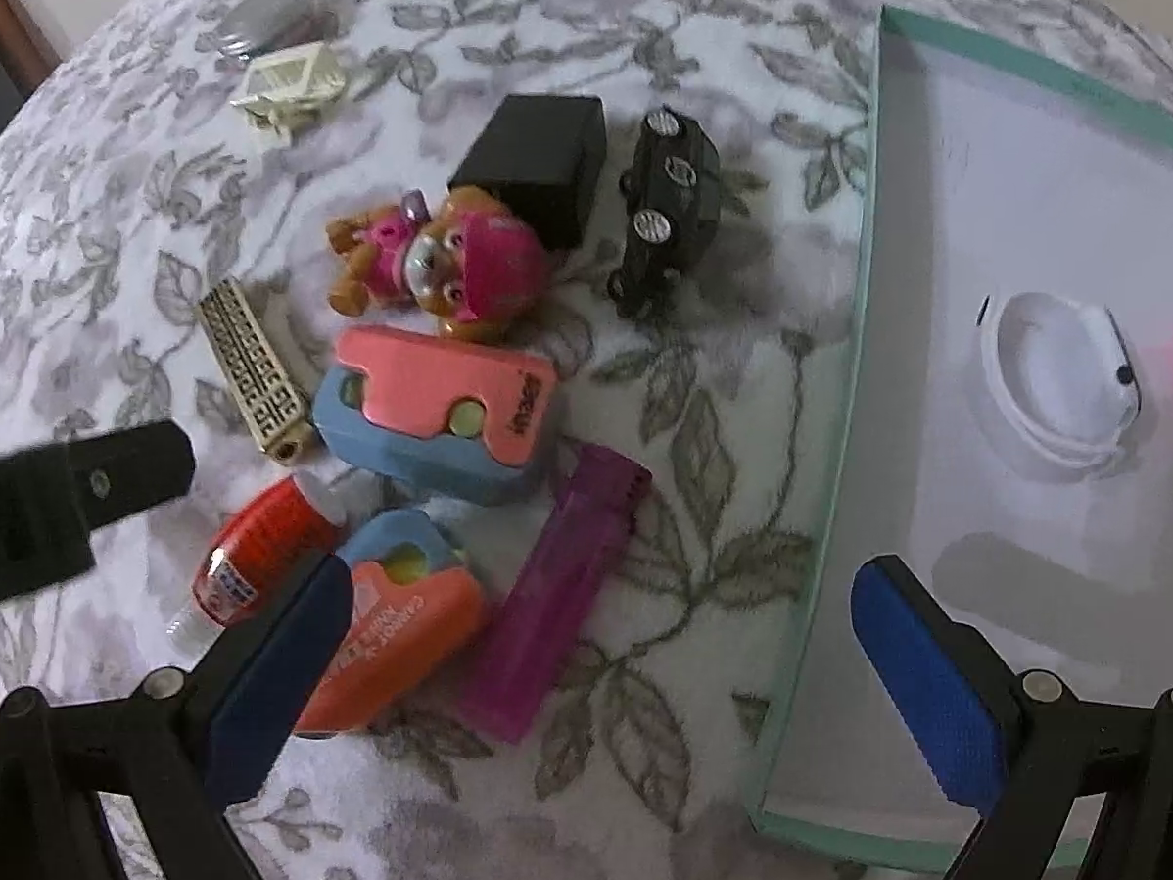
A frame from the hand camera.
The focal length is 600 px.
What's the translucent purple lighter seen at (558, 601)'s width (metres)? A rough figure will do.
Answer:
From the image, the width of the translucent purple lighter seen at (558, 601) is estimated at 0.02 m.
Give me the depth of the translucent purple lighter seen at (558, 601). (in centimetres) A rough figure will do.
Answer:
The translucent purple lighter seen at (558, 601) appears at a camera distance of 14 cm.
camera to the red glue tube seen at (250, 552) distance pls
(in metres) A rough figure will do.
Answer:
Relative to the camera, the red glue tube seen at (250, 552) sits at a depth of 0.14 m.
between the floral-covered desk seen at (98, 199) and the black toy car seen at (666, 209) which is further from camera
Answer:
In this photo, of the floral-covered desk seen at (98, 199) and the black toy car seen at (666, 209), the more distant one is the floral-covered desk.
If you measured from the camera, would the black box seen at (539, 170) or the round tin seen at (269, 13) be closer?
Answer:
Of the round tin seen at (269, 13) and the black box seen at (539, 170), the one nearer the lens is the black box.
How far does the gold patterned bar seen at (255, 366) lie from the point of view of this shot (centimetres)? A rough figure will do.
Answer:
From where the picture was taken, the gold patterned bar seen at (255, 366) is about 17 cm away.
